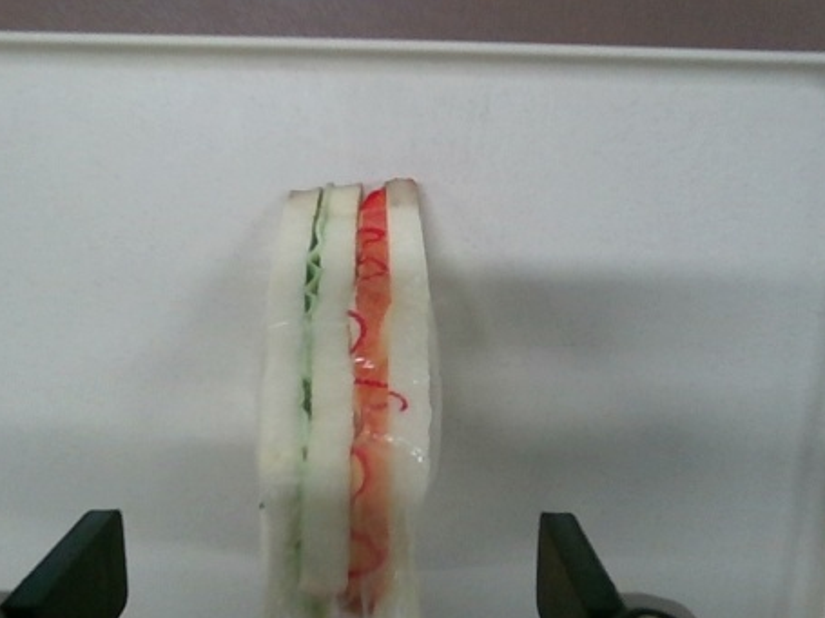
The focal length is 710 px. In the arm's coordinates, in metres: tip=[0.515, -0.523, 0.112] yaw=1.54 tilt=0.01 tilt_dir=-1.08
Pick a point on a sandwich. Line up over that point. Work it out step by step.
Sandwich: at (349, 395)
Going straight down, the gripper lands at: (343, 483)
Error right in the picture ~ 0.001 m
Error up in the picture ~ 0.019 m
Picture right, in the arm's axes = (cos(yaw), sin(yaw)) = (cos(1.54), sin(1.54)) = (0.031, 1.000)
Picture up, in the arm's axes = (-sin(yaw), cos(yaw)) = (-1.000, 0.031)
Move = error right * picture right + error up * picture up = 0.001 * (0.031, 1.000) + 0.019 * (-1.000, 0.031) = (-0.019, 0.002) m
Goal = tip + move = (0.515, -0.523) + (-0.019, 0.002) = (0.496, -0.521) m
Length of the move = sqrt((-0.019)**2 + 0.002**2) = 0.019 m
Lined up before the move (within 0.02 m)? 0.019 < 0.02, so yes
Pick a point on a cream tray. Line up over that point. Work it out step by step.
Cream tray: at (22, 216)
Going straight down, the gripper lands at: (343, 483)
Error right in the picture ~ -0.123 m
Error up in the picture ~ 0.065 m
Picture right, in the arm's axes = (cos(yaw), sin(yaw)) = (cos(1.54), sin(1.54)) = (0.031, 1.000)
Picture up, in the arm's axes = (-sin(yaw), cos(yaw)) = (-1.000, 0.031)
Move = error right * picture right + error up * picture up = -0.123 * (0.031, 1.000) + 0.065 * (-1.000, 0.031) = (-0.069, -0.121) m
Goal = tip + move = (0.515, -0.523) + (-0.069, -0.121) = (0.446, -0.644) m
Length of the move = sqrt((-0.069)**2 + (-0.121)**2) = 0.139 m
Lined up before the move (within 0.02 m)? 0.139 >= 0.02, so no
